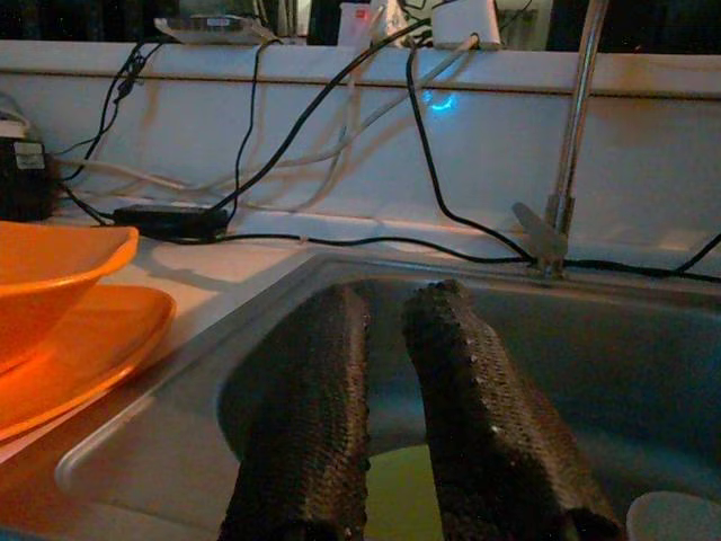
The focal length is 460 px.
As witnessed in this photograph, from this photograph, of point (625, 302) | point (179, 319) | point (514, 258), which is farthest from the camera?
point (514, 258)

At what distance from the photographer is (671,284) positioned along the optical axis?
19.32 inches

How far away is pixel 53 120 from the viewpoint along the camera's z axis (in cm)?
64.4

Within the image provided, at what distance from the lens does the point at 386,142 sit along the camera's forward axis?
557mm

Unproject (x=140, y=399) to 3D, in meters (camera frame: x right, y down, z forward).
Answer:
(-0.105, 0.064, 0.213)

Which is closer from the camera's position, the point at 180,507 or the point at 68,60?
the point at 180,507

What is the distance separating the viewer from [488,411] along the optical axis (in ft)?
0.205

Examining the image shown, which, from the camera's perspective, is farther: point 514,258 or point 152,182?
point 152,182

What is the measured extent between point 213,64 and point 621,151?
0.498 metres

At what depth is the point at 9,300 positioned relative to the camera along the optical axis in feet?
0.550

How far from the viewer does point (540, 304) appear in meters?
0.465

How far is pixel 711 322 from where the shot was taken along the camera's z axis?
42.3 centimetres

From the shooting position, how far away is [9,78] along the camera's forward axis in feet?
2.120

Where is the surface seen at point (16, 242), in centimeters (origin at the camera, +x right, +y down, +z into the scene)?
(-22.2, -1.5, 28.8)

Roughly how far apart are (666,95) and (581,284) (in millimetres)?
216

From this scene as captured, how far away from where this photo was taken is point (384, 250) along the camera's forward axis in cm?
56.3

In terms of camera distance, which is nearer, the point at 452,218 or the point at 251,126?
the point at 452,218

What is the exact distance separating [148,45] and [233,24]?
0.143 metres

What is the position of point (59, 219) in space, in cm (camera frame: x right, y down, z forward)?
(-41.8, -6.4, 61.8)

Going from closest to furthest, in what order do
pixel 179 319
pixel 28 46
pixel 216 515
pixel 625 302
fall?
pixel 216 515
pixel 179 319
pixel 625 302
pixel 28 46

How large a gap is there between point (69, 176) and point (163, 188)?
149mm

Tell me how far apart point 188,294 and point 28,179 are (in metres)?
0.398

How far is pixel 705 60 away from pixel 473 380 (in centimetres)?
54.2
